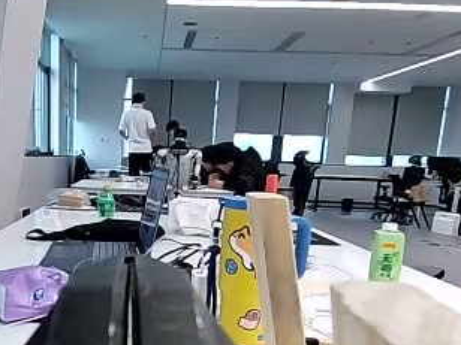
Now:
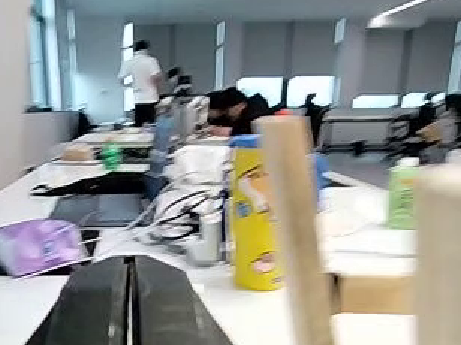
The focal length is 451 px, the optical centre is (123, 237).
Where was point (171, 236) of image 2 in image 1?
hidden
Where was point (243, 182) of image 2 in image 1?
[231, 240]
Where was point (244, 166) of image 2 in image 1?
[233, 225]
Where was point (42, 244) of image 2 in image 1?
[34, 291]
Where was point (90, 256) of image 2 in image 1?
hidden
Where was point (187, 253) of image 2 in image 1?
hidden
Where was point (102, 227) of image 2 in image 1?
hidden
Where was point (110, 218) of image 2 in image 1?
hidden
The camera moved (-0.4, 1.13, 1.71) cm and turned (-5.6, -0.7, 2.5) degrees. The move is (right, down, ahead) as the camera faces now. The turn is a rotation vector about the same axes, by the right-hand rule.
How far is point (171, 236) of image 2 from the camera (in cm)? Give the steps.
Same point in image 1: hidden, so can't triangulate
Depth by eye ~ 85.4 cm
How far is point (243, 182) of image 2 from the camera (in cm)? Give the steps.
Same point in image 1: (231, 240)
Lens distortion: small
Corrected for the turn = (231, 240) rotated by (5.6, 0.7, -2.5) degrees = (236, 191)
Shift in y = 191 - 182 = 9 px, too small to triangulate
Depth by eye ~ 58.7 cm
